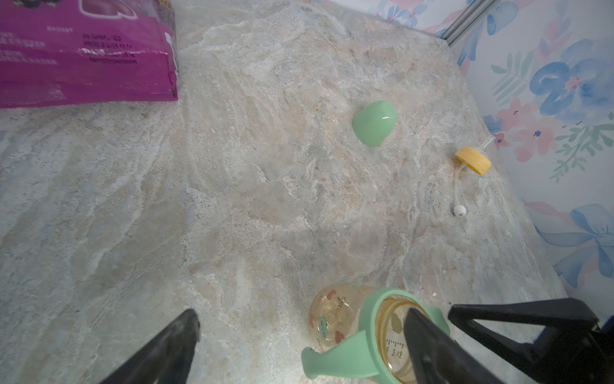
up or down in the cam view to aim at the mint-green dome cap at x=374, y=123 Up
How close are the fingertips to the white bead at x=459, y=210, distance-wise? Roughly is fine. 39 centimetres
How far in the gripper's pointing direction does the mint-green dome cap at x=374, y=123 lie beyond the fingertips? Roughly is fine. 27 centimetres
teleop check: sideways distance from claw to the mint-green dome cap at x=374, y=123? Roughly is fine. 11 centimetres to the right
